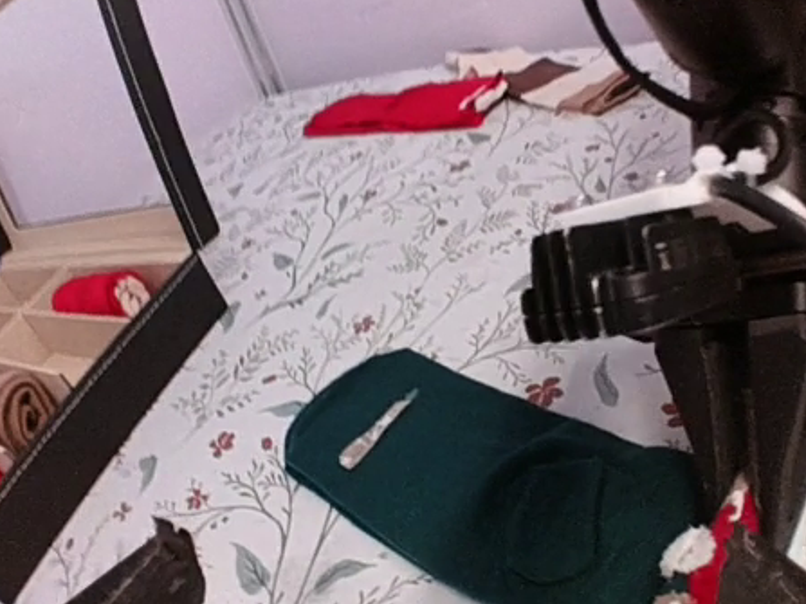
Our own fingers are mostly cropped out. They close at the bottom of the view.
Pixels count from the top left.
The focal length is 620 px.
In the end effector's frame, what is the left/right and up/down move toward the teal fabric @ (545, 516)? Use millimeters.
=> right: 32 and down: 86
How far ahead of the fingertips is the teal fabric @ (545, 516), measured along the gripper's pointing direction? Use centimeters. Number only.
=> 8.8
